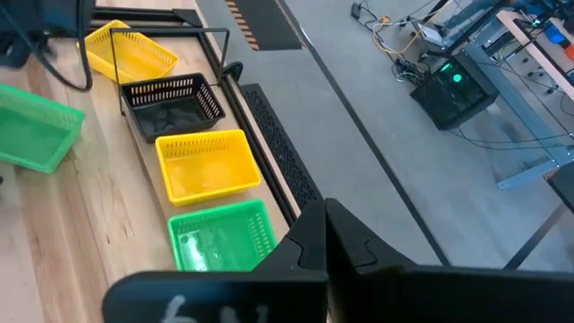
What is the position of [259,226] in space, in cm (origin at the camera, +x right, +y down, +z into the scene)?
(-5.5, 10.8, 48.9)

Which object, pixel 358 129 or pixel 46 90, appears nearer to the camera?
pixel 46 90

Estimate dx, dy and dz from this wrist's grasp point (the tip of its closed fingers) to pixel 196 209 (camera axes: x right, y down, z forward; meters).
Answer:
(-0.180, 0.064, 0.403)

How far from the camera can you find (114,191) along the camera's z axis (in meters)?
0.503

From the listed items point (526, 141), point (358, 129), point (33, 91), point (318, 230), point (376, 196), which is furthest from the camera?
point (526, 141)

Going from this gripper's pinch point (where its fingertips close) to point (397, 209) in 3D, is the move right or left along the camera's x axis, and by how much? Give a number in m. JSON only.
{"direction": "right", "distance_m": 0.710}

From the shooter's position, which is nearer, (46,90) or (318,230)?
(318,230)

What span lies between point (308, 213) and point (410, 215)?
210.1 cm

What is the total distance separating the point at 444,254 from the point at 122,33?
84.34 inches

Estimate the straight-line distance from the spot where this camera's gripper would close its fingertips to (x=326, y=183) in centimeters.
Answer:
172.0

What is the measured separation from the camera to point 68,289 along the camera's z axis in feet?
1.369

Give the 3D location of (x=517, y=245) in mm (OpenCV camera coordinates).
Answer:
(1841, 676, 2339)

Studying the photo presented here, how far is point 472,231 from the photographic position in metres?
2.195

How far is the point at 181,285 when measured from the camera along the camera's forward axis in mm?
35

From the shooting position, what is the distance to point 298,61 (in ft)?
7.536

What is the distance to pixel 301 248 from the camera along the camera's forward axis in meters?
0.067

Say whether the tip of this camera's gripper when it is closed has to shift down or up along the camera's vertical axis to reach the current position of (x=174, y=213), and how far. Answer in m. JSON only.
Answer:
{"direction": "down", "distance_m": 0.070}

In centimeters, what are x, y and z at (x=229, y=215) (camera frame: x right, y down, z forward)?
(-10.5, 8.9, 48.3)

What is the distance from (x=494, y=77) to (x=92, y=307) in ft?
9.908

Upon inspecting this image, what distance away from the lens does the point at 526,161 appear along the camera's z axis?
2.845 m

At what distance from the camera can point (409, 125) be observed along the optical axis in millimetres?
2511

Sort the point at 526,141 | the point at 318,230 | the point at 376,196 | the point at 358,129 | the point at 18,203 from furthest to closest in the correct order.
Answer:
the point at 526,141
the point at 358,129
the point at 376,196
the point at 18,203
the point at 318,230

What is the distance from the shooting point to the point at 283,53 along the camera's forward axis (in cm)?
227.2

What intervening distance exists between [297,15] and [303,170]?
2090 millimetres

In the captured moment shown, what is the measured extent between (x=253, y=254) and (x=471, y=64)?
271.6 cm

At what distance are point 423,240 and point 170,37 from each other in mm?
1897

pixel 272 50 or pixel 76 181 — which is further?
pixel 272 50
